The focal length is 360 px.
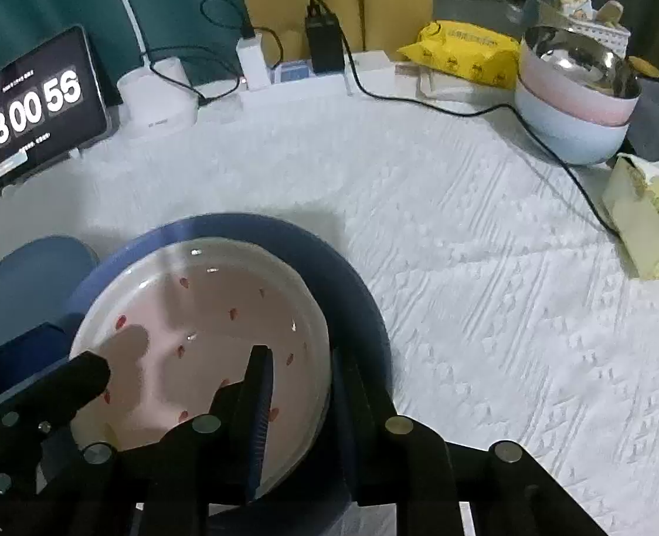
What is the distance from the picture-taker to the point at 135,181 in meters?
0.338

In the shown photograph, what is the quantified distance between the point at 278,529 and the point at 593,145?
1.081 feet

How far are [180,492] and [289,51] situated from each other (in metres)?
0.485

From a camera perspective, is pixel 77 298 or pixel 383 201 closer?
pixel 77 298

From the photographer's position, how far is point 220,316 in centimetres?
16.7

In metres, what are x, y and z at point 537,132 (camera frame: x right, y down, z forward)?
(0.183, -0.115, 0.261)

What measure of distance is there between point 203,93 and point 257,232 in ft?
1.174

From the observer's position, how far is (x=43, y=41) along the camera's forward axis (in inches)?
12.04

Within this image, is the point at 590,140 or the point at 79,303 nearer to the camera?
the point at 79,303

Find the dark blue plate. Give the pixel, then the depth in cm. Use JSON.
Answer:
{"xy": [353, 288], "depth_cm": 14.2}

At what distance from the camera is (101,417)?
13.1 cm

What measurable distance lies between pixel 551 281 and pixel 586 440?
111mm

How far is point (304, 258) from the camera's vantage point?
0.160m

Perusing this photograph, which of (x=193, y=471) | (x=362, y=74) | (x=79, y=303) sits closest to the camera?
(x=193, y=471)

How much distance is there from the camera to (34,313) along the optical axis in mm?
234

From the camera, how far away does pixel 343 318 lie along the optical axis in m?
0.141

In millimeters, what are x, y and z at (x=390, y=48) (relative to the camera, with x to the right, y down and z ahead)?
(84, -280, 397)

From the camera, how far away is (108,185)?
34.0cm
